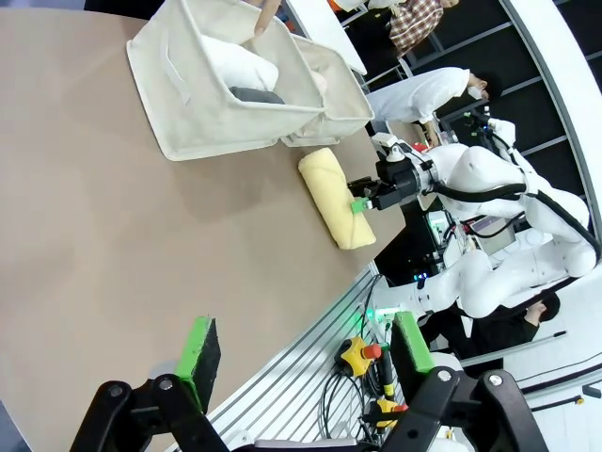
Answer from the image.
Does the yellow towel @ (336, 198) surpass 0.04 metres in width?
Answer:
Yep
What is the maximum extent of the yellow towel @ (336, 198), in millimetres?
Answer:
217 millimetres
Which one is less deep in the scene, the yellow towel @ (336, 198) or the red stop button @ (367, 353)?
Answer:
The yellow towel
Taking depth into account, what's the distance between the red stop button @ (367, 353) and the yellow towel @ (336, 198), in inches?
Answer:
16.1 inches
